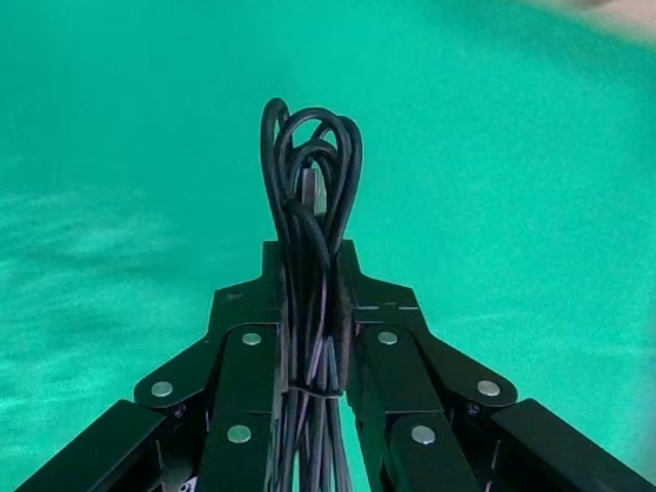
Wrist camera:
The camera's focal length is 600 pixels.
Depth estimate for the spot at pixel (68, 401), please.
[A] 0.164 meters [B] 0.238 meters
[B]

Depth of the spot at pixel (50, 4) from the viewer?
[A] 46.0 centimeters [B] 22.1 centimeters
[B]

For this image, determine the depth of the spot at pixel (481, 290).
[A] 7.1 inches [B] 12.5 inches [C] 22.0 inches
[B]

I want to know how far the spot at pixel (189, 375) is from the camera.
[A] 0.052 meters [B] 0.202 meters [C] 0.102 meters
[C]

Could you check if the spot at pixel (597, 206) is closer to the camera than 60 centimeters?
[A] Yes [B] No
[A]

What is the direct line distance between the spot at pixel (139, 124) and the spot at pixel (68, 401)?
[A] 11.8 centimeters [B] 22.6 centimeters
[A]

